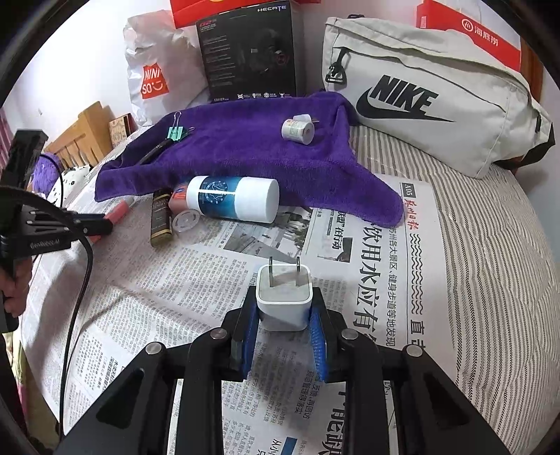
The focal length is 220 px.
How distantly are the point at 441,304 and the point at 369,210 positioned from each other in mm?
92

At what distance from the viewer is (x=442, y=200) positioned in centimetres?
18.1

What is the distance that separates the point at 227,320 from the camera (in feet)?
0.282

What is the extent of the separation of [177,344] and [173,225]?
0.102 metres

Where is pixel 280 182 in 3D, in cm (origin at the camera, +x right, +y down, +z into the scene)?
(-0.3, -4.6, 17.3)

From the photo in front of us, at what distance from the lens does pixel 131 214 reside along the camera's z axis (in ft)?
0.674

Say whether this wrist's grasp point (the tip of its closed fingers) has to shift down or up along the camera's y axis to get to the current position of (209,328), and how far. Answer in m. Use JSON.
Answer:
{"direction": "down", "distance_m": 0.019}

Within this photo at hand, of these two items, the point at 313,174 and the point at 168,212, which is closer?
the point at 313,174

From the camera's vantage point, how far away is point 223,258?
15.8 centimetres

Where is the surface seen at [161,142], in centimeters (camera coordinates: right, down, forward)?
(-20.2, -15.6, 28.6)

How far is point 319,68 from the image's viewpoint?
1.206 ft

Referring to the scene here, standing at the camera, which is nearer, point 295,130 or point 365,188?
point 365,188

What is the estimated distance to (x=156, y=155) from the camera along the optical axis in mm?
273

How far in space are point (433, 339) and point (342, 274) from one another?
8.0cm

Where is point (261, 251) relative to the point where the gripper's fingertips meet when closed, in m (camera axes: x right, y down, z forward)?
(-0.019, -0.027, 0.031)

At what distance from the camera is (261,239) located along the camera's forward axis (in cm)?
16.8

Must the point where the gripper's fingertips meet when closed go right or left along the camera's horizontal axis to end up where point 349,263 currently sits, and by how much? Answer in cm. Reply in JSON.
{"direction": "right", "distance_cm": 4.5}

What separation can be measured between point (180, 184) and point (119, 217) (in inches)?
3.74

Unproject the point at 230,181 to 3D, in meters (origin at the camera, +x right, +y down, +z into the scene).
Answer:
(-0.043, -0.045, 0.162)

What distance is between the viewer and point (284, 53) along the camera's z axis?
0.977 ft

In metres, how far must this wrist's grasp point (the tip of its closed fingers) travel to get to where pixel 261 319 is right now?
0.029

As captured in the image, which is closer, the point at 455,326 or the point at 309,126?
the point at 455,326

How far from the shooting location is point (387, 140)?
26.2cm

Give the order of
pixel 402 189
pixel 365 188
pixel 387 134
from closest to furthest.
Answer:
pixel 365 188 → pixel 402 189 → pixel 387 134

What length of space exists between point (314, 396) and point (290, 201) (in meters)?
0.149

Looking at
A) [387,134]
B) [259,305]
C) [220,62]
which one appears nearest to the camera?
[259,305]

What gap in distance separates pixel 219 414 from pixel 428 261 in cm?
16.1
